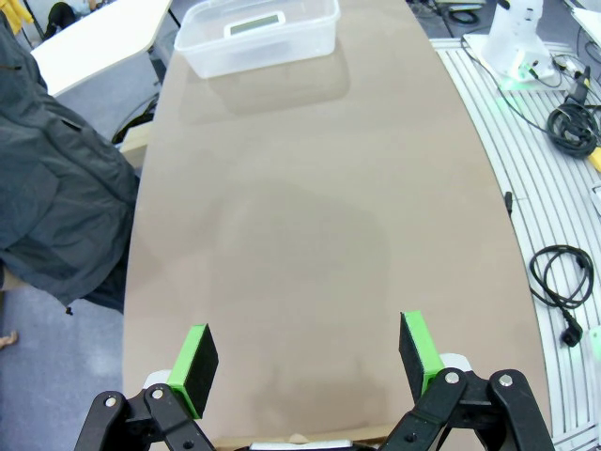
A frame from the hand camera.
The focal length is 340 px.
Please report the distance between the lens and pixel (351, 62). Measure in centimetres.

Roughly 61.4 cm.

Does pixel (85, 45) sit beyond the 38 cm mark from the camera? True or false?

True

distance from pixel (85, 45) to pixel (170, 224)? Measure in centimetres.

Straight line: 99.7 cm.

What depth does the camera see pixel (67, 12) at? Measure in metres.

Its depth is about 2.566 m.

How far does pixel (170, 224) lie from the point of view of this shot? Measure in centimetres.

It's 52.5 cm away.

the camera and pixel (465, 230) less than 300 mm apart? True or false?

False

